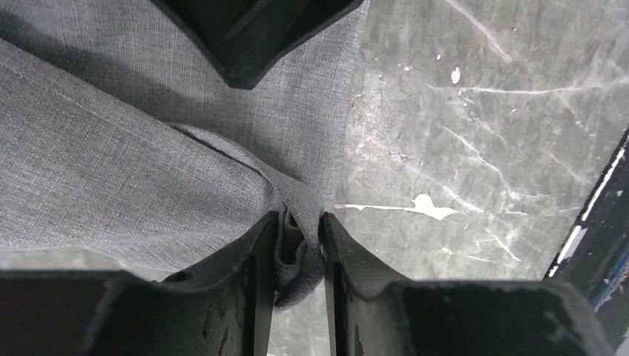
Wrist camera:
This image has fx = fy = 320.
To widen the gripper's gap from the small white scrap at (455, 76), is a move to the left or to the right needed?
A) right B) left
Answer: B
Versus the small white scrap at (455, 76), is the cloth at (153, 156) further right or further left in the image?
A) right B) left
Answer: B
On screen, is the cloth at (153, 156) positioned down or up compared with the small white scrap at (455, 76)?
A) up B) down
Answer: B
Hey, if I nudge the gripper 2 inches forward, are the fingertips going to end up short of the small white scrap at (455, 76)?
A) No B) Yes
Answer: B
